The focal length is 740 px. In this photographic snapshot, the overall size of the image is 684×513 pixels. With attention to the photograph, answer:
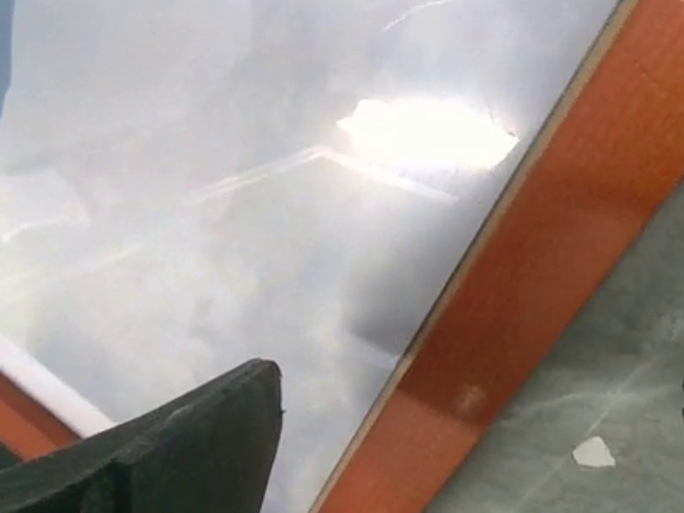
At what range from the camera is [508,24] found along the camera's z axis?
0.13 meters

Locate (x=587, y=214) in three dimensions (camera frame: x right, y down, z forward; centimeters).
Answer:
(4.2, -0.7, 12.3)

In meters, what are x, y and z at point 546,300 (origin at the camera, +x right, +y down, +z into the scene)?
(0.038, 0.008, 0.135)

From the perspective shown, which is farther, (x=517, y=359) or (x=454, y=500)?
(x=454, y=500)

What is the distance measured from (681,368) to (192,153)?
0.389ft

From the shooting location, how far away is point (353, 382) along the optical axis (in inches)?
7.20

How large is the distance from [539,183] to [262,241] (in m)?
0.08

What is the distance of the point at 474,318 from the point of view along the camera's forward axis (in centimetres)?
14.5

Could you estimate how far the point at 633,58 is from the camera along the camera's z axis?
10.9 cm

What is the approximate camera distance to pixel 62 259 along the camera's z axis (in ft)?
0.73

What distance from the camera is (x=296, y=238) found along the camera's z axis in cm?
17.5

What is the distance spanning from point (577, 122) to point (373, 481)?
10.4 cm

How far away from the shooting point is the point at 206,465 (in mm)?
116

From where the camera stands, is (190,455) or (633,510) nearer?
(190,455)

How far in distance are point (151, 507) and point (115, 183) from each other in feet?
0.38

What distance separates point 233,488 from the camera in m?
0.13

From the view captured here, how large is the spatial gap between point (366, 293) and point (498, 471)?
56 millimetres

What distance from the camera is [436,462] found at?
0.548 ft

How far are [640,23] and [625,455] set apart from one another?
3.79 inches

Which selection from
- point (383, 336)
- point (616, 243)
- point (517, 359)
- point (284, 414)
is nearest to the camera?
point (616, 243)

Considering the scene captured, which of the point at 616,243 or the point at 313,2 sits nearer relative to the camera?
the point at 616,243

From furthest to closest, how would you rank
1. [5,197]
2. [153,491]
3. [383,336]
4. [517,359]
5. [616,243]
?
[5,197] → [383,336] → [517,359] → [616,243] → [153,491]

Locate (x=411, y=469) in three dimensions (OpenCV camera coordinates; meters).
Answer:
(0.016, 0.050, 0.172)
